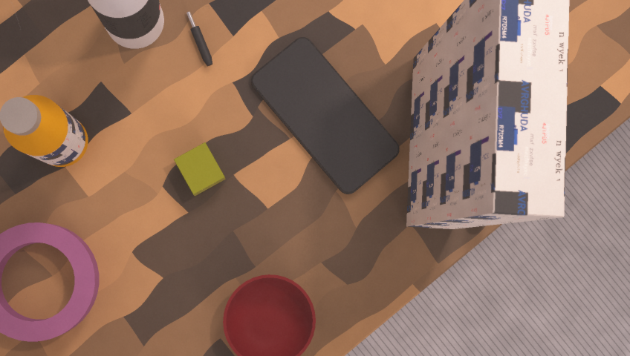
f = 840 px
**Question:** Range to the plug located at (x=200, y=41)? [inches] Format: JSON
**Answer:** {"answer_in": 33.8}

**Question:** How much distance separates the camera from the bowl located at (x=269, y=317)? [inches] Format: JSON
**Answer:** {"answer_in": 33.3}

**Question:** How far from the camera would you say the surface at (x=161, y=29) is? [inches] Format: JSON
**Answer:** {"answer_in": 33.9}

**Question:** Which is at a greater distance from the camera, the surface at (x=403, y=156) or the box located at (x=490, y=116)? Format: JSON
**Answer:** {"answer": "surface at (x=403, y=156)"}

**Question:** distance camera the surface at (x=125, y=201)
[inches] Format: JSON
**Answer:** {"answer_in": 33.4}

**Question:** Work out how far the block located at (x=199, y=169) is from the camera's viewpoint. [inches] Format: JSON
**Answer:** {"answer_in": 32.8}

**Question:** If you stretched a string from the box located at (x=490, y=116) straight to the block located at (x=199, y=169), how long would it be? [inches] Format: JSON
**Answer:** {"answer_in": 13.6}

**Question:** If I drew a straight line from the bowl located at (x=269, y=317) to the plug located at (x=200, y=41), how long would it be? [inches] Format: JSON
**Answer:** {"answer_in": 11.4}

